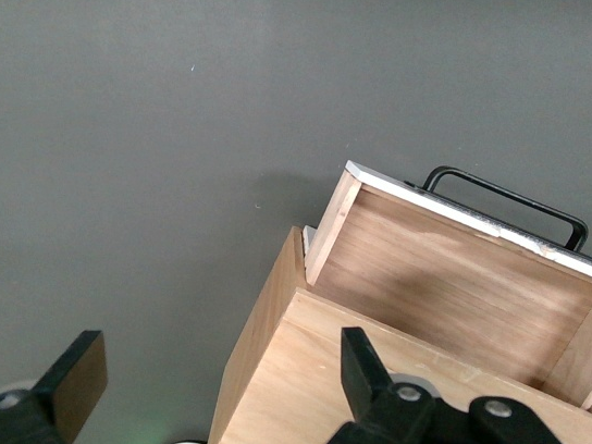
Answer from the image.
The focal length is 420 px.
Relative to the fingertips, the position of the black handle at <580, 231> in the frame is higher.
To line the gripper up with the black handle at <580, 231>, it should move 336 mm right and 8 mm up.
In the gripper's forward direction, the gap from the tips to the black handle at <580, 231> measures 253 mm.
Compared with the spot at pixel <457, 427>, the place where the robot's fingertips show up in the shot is higher.
